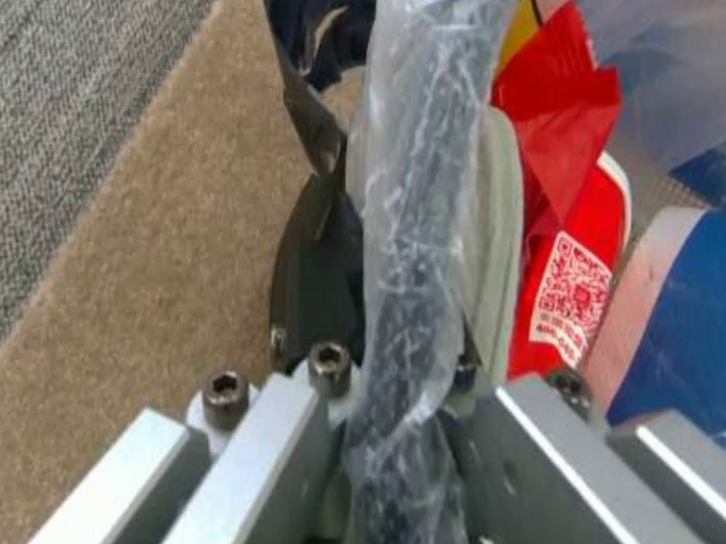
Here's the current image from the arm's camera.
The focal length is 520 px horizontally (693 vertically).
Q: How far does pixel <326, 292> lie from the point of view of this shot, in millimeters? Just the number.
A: 117
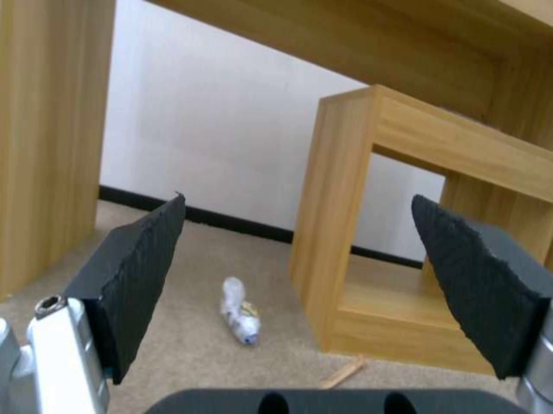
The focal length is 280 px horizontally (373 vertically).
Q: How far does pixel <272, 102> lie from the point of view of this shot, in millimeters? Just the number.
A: 1193
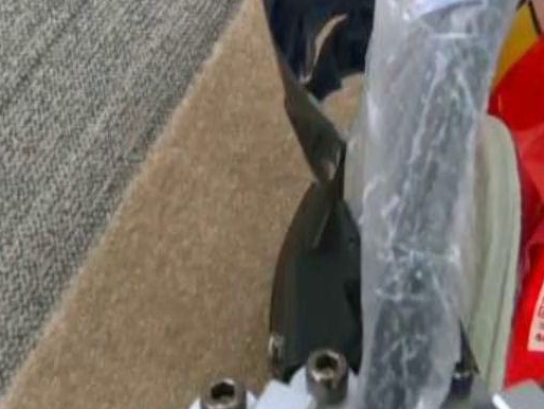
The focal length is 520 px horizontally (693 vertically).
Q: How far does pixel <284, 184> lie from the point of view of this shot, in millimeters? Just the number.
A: 404
